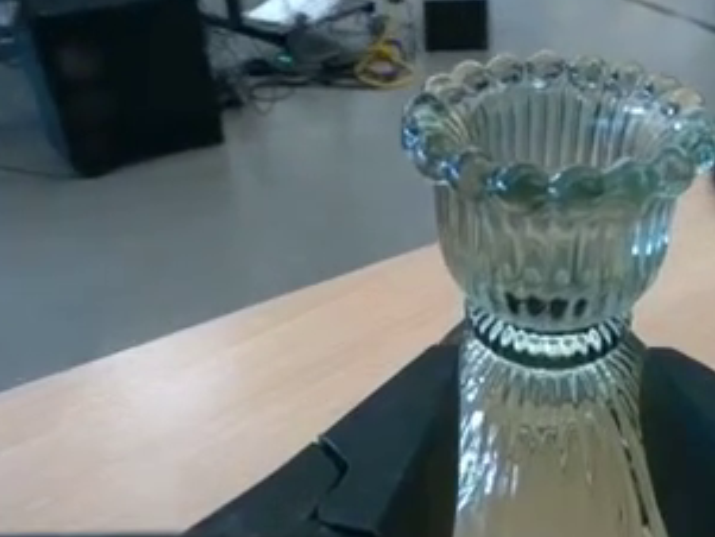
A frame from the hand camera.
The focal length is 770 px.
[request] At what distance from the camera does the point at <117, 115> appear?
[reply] around 230.6cm
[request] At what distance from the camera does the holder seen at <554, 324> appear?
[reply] around 9.5cm
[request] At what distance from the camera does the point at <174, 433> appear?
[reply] around 18.0cm
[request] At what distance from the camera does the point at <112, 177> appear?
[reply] around 235.5cm
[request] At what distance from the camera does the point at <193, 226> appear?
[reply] around 210.2cm
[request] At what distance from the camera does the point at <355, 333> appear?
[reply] around 20.1cm
